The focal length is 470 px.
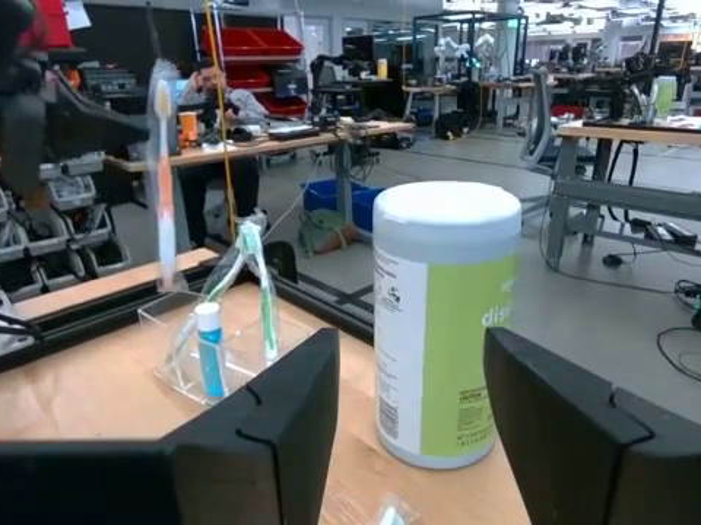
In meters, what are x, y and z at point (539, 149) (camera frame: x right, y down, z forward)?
(1.337, -0.799, 3.278)

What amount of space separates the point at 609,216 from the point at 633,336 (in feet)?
3.585

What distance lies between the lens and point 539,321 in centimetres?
220.8

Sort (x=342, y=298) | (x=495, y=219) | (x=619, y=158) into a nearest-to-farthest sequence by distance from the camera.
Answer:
(x=495, y=219) < (x=342, y=298) < (x=619, y=158)

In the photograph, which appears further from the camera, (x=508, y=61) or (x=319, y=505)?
(x=508, y=61)

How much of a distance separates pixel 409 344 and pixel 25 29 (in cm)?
35.3

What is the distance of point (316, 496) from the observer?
0.082m

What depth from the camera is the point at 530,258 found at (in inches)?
114.02

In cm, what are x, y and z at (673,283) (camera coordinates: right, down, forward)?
(177.2, 11.7, 250.1)

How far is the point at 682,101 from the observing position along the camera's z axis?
107.19 inches

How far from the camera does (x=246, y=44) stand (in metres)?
4.511

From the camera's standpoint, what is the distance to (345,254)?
3.104 m

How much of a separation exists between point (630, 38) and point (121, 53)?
486.6 cm

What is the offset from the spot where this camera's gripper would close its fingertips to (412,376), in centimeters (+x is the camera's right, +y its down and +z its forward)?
(3.2, 6.5, 23.6)

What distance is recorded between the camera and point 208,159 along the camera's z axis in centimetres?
214.8

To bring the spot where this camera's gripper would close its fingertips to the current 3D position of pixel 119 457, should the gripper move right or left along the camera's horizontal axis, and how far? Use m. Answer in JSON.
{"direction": "left", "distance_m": 0.031}

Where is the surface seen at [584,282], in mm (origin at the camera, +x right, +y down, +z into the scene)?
(1304, 110, 2567)

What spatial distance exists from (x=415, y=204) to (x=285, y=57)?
480.3 cm

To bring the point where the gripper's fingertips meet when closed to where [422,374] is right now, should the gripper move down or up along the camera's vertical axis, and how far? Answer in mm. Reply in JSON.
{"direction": "down", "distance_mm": 62}

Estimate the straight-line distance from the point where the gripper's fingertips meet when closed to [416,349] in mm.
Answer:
231

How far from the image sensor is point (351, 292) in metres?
2.572

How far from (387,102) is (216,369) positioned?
5419mm

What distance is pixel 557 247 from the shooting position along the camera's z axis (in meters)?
2.734

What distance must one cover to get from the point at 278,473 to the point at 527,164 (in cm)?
358.5

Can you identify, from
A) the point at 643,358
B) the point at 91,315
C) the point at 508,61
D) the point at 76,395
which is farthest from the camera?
the point at 508,61

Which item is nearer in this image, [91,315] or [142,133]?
[142,133]

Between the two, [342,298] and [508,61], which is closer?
[342,298]
